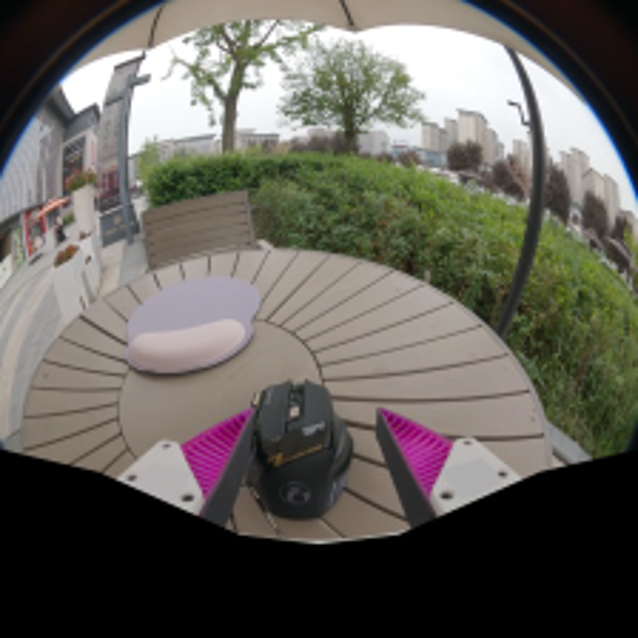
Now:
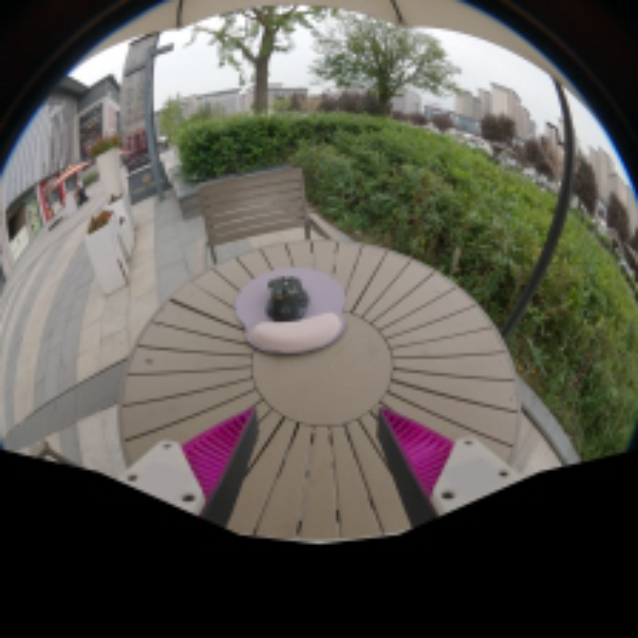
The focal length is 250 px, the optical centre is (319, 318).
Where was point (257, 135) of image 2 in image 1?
[221, 175]
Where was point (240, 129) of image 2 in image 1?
[205, 169]
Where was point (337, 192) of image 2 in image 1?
[298, 228]
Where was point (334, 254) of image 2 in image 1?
[262, 261]
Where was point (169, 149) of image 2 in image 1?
[143, 194]
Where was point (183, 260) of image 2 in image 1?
hidden
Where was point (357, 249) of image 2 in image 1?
[292, 255]
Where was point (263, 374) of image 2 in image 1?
[129, 399]
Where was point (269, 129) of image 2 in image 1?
[233, 169]
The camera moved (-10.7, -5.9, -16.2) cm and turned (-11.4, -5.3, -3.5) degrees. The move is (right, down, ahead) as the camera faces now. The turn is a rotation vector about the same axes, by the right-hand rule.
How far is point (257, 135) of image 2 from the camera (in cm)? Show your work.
Match in image 1: (221, 175)
Lens distortion: too large to triangulate
Depth by eye ≈ 258.6 cm
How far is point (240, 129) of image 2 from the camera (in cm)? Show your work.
Match in image 1: (205, 169)
Lens distortion: too large to triangulate
Depth by eye ≈ 242.1 cm
